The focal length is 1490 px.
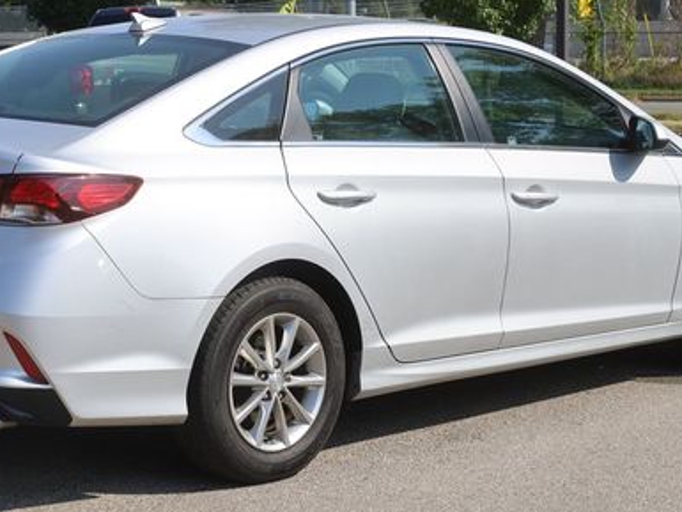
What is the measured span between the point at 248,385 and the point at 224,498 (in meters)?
0.40

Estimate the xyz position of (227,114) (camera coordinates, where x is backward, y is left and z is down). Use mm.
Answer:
(-5321, 406, -507)

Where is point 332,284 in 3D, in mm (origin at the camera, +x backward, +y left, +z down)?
(-5475, 33, 104)

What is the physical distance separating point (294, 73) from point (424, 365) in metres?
1.24

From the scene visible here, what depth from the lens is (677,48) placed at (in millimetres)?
34606

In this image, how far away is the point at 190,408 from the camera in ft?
16.6

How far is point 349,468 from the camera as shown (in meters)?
5.60

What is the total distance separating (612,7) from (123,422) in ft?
102

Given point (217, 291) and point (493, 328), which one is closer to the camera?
point (217, 291)

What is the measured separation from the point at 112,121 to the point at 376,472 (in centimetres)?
163

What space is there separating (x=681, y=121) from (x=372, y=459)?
1800 centimetres

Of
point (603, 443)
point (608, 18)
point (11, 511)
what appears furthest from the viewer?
point (608, 18)

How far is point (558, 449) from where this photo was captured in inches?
231

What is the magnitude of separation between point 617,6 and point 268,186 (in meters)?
30.0

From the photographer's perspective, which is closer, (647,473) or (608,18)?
(647,473)

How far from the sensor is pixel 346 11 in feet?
126

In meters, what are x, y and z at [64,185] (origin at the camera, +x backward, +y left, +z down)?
(-4.76, 0.89, -0.23)

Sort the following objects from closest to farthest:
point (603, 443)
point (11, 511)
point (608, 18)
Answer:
point (11, 511) → point (603, 443) → point (608, 18)

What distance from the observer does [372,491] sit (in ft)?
17.4

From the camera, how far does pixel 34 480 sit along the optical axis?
5.33 metres

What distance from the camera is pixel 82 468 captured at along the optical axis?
5502mm

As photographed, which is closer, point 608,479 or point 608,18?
point 608,479

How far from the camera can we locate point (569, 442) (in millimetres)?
5983
